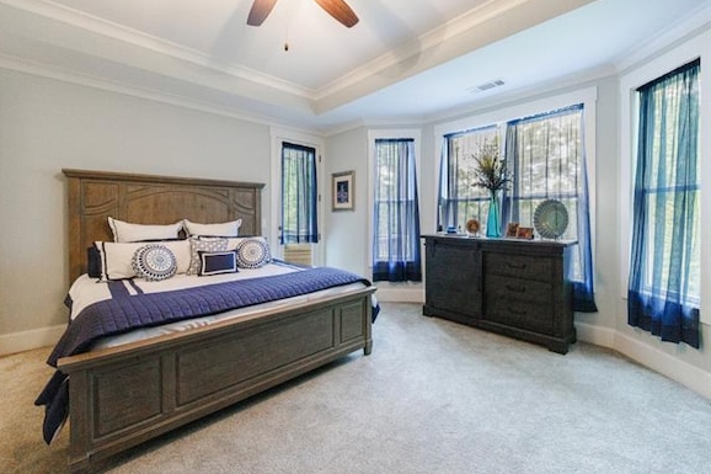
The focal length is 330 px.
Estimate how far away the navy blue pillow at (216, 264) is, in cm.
288.1
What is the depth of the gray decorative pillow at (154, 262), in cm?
268.0
